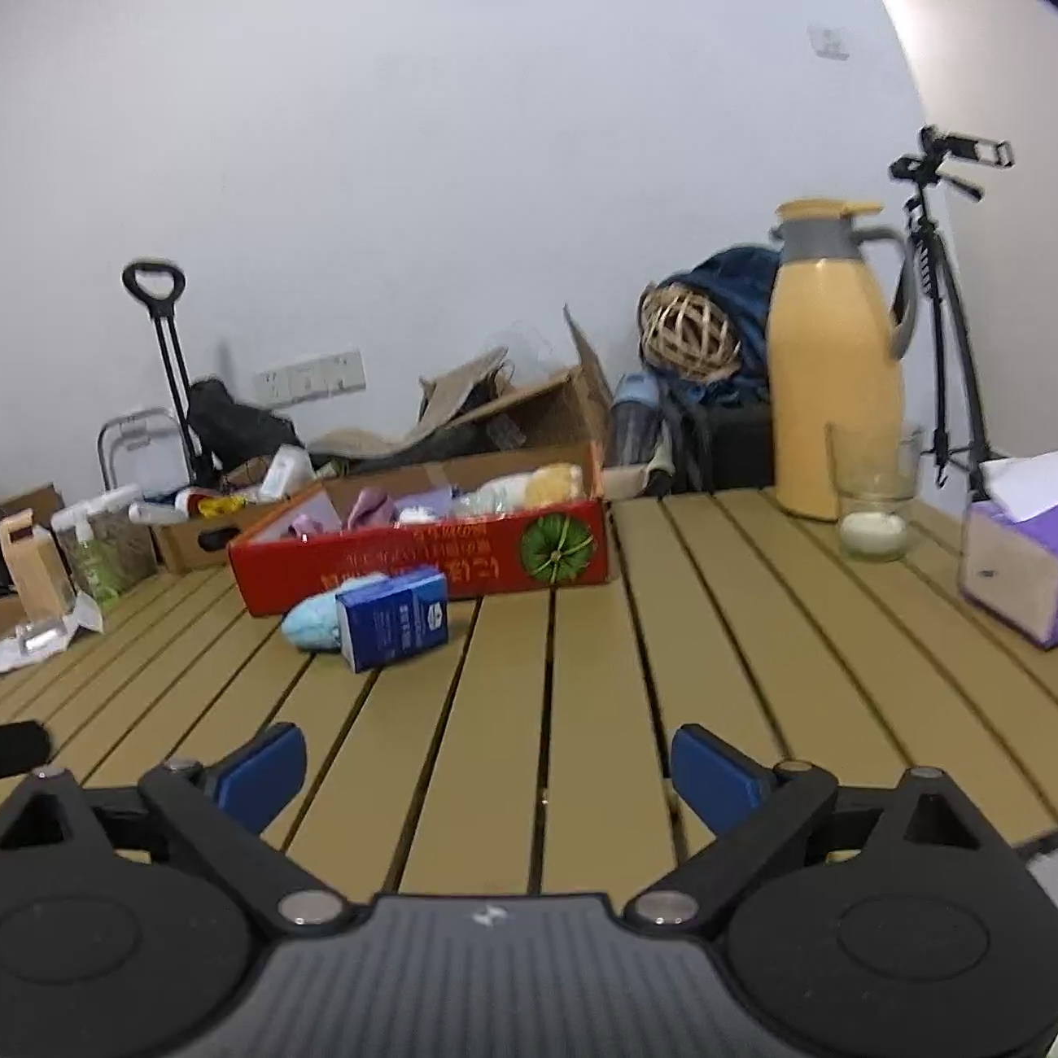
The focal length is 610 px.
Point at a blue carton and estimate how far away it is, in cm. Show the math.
Position in the image: (392, 618)
Edges: (341, 635), (446, 601)
Apparent size = √((446 − 341)² + (635 − 601)²) = 110 px
Physical size ≈ 7.5 cm
Distance = focal length × physical size / apparent size = 610 × 7.5 / 110 = 41.6 cm
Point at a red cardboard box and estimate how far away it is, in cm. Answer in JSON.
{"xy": [555, 545], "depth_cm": 45.4}
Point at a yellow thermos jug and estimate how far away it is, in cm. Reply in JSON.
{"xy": [836, 347], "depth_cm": 43.9}
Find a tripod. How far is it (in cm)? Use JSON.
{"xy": [917, 170], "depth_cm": 64.5}
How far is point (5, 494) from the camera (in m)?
1.36
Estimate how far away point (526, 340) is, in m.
1.08
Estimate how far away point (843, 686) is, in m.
0.29
